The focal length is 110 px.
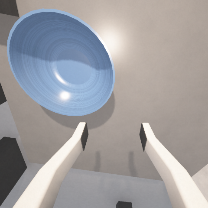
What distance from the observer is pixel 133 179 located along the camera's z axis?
190.6 cm

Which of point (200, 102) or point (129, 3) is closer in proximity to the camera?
point (129, 3)

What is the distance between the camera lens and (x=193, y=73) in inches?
7.69

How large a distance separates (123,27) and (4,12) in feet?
0.556

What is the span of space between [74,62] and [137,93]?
14.4 cm

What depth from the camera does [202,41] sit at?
168 mm

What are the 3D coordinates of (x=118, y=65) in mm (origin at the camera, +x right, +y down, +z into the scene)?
(29, -75, 209)

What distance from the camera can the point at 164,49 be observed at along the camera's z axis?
0.600 ft

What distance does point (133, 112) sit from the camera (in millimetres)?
263

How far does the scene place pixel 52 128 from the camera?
32.5cm

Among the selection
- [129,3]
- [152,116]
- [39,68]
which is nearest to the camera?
[129,3]

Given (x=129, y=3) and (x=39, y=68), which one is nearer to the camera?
(x=129, y=3)

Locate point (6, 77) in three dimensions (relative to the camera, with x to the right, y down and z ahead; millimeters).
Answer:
(-203, -55, 255)

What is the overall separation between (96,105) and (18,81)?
132 millimetres

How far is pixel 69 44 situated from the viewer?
19.8 cm

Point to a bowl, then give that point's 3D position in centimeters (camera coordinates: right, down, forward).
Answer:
(60,62), at (-7.9, -7.9, 21.7)

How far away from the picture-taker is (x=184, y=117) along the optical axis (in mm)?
252

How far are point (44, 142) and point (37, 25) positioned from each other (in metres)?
0.321
